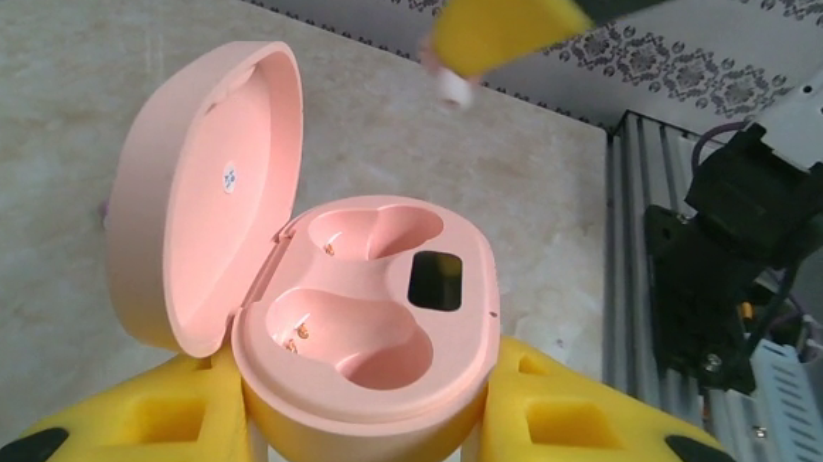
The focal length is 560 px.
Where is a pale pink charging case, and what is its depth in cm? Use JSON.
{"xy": [403, 353], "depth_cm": 8.2}
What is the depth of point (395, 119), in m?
0.61
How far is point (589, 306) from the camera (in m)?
0.44
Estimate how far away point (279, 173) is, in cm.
11.4
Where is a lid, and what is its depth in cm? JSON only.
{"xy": [201, 201], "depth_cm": 8.9}
